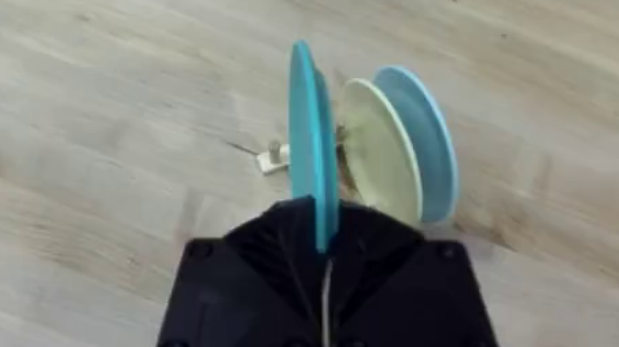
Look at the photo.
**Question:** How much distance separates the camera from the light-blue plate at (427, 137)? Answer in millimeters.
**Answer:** I'd say 310 mm.

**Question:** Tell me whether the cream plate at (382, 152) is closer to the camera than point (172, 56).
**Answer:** Yes

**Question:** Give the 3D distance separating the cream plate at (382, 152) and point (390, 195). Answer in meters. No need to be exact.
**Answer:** Around 0.03 m.

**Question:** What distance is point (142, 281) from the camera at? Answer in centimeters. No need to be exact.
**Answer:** 39 cm.

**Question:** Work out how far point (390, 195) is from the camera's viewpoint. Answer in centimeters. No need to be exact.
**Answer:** The depth is 35 cm.

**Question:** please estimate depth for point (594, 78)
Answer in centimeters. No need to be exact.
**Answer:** 44 cm from the camera.

